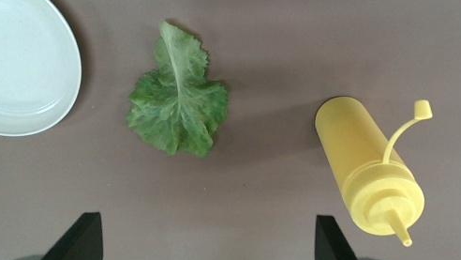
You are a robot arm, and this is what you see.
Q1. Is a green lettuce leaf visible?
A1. Yep.

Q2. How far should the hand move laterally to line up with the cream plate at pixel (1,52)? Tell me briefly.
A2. Just about 26.2 cm left.

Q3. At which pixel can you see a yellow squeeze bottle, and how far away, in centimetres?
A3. (367,164), 31.2 cm

